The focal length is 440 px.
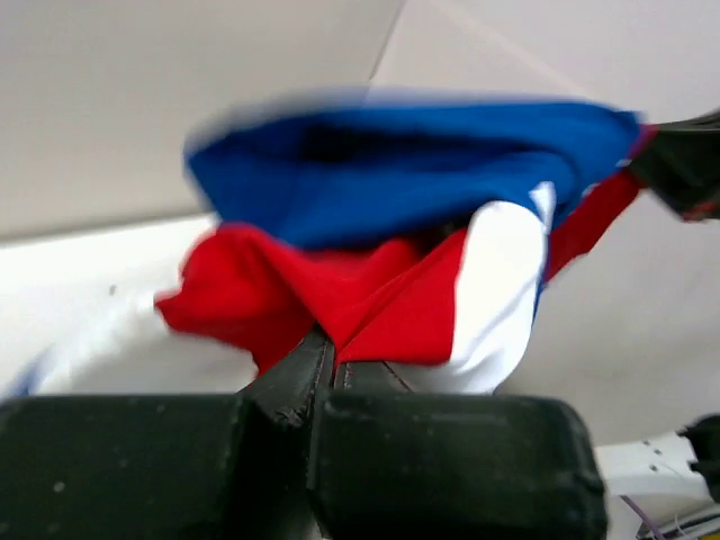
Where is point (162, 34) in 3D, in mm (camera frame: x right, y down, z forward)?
(-291, -354, 644)

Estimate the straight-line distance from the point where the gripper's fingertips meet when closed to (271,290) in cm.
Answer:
2.8

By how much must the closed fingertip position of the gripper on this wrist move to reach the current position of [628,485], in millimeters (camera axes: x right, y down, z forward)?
(346, 251, 404)

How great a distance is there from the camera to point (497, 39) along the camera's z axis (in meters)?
0.807

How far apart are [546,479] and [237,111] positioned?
0.905m

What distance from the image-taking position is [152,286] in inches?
30.37

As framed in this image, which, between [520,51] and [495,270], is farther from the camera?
[520,51]

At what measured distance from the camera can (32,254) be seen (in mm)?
717

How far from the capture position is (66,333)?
64.6 centimetres

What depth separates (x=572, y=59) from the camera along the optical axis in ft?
2.351

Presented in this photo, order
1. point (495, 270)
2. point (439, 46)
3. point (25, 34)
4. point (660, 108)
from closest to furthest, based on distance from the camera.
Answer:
1. point (495, 270)
2. point (25, 34)
3. point (660, 108)
4. point (439, 46)

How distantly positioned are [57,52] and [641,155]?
0.692 meters

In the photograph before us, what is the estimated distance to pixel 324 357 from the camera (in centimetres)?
10.3

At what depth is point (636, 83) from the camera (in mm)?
659

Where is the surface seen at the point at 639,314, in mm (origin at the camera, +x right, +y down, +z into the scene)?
(485, 70, 759)

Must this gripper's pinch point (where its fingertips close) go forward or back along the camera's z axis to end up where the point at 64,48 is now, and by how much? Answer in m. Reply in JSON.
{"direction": "forward", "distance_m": 0.430}

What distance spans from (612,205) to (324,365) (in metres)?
0.356

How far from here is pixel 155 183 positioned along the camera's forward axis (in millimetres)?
841

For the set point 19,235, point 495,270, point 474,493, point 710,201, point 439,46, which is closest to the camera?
point 474,493

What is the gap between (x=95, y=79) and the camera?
0.631 metres

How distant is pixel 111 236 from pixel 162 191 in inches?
5.06

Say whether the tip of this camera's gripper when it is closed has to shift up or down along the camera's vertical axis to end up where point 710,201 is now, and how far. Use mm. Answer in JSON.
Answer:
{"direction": "up", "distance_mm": 72}

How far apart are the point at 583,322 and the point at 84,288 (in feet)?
2.889

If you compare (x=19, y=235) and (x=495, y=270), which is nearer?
(x=495, y=270)

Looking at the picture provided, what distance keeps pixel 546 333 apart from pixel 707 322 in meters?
0.265

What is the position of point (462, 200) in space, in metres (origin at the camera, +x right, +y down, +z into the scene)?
(0.040, -0.029, 0.174)

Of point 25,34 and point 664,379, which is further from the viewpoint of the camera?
point 664,379
